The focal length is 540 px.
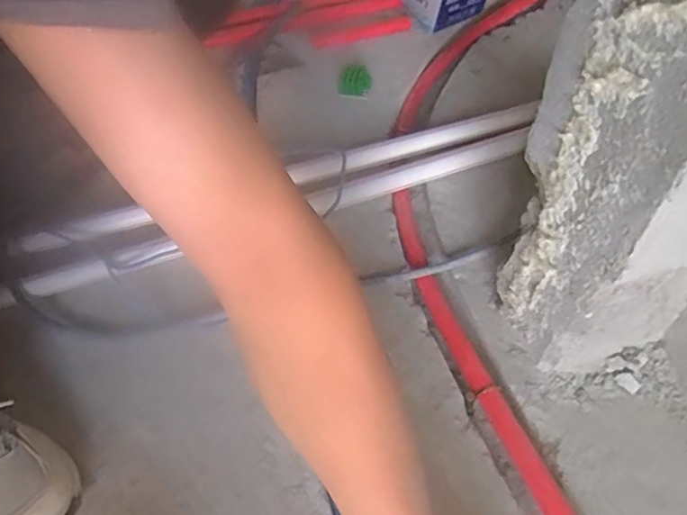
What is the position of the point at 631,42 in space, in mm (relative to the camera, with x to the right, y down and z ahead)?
(142, -106, 276)

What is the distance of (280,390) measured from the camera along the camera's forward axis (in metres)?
0.332

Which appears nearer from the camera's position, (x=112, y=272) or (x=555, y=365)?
(x=555, y=365)

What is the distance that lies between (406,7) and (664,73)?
666mm

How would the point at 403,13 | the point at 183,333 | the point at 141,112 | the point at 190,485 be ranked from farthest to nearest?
the point at 403,13 → the point at 183,333 → the point at 190,485 → the point at 141,112

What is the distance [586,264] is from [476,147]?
0.323m

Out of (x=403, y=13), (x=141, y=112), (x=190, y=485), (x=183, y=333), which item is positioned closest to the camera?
(x=141, y=112)

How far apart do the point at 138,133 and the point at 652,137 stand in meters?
0.255

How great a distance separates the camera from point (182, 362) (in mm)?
512

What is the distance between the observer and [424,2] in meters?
0.811

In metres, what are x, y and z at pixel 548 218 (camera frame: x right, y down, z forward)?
(0.146, -0.028, 0.394)

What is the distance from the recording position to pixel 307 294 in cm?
30.6

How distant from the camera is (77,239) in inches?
22.34

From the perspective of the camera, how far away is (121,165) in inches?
10.72

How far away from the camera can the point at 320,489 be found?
436mm

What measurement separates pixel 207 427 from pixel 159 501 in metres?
0.070

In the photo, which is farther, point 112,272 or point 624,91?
point 112,272

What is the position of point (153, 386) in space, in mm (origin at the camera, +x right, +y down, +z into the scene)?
(-179, 122, 500)

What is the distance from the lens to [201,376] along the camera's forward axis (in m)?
0.503

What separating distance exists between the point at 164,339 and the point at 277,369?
243 mm

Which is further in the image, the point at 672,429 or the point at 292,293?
the point at 672,429

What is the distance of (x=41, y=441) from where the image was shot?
0.440 metres

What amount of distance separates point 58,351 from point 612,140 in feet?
1.634
